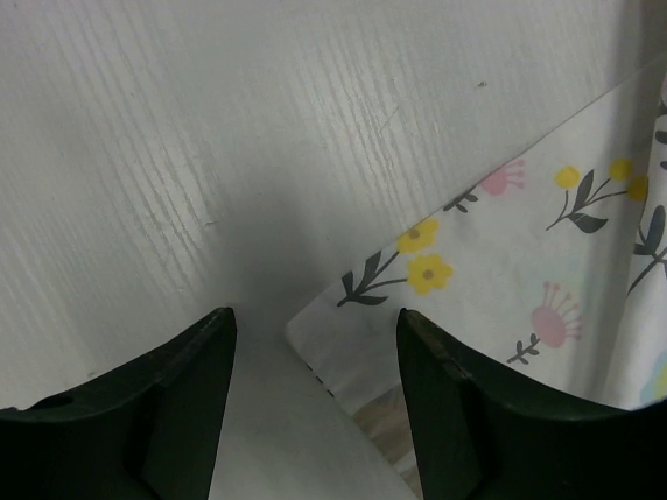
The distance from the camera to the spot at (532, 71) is 14.3 centimetres.
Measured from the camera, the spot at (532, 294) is 15.6 centimetres away.
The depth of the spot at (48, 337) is 14.6 centimetres.
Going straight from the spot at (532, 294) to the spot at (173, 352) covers 11.6 centimetres.
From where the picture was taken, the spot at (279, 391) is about 15.5 centimetres away.
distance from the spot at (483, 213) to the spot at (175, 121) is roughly 10.1 centimetres
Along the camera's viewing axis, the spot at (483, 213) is 15.0 centimetres out.
